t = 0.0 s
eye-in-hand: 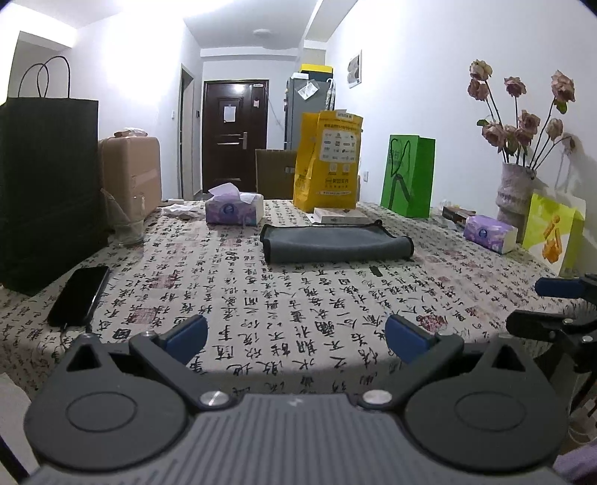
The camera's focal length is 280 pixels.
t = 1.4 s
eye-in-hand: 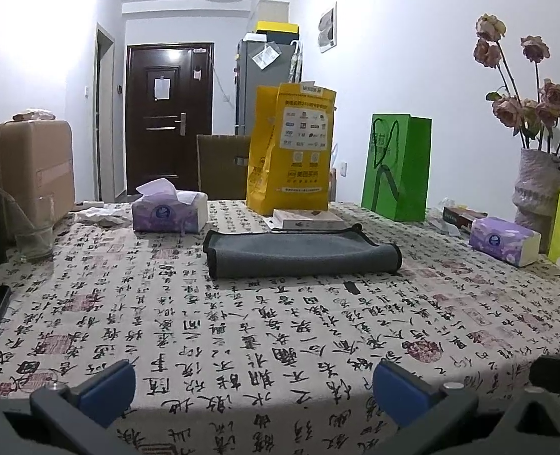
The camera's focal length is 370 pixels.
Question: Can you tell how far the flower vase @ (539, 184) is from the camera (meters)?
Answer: 0.706 metres, roughly.

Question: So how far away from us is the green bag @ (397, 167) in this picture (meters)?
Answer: Estimated at 0.886 metres.

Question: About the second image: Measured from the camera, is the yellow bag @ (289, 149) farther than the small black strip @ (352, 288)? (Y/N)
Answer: Y

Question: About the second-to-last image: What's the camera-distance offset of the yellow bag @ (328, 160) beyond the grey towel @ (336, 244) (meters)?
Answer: Roughly 0.232 metres farther from the camera.

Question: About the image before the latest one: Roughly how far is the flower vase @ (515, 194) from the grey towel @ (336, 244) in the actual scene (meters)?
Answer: Roughly 0.603 metres in a straight line.

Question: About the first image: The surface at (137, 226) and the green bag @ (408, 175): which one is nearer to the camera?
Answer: The surface at (137, 226), by the look of it.

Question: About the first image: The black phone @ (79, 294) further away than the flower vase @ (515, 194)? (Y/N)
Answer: N

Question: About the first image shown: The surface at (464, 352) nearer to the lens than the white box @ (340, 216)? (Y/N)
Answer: Y

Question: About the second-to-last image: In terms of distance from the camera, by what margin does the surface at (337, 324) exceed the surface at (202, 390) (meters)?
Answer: The gap is 0.263 metres.

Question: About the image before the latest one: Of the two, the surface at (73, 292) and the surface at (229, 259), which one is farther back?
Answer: The surface at (229, 259) is the more distant one.

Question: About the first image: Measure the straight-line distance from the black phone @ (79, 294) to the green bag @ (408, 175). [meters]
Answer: I'd say 0.890 metres.

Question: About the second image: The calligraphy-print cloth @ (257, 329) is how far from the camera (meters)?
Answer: Close to 0.373 metres.

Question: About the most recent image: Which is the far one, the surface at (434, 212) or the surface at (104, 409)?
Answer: My answer is the surface at (434, 212).

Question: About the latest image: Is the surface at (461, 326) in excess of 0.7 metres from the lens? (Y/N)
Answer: N

